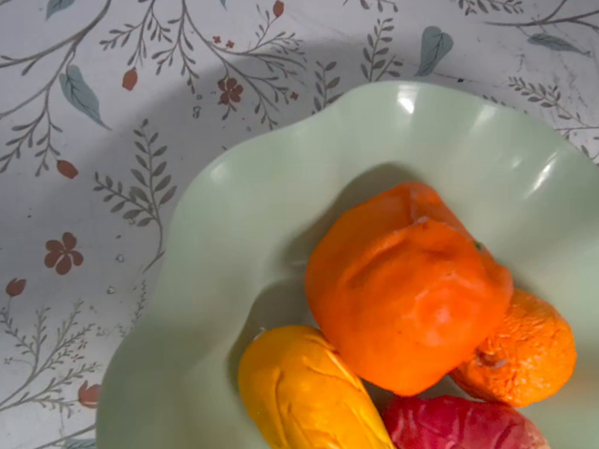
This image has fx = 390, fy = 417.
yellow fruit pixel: [331, 425]
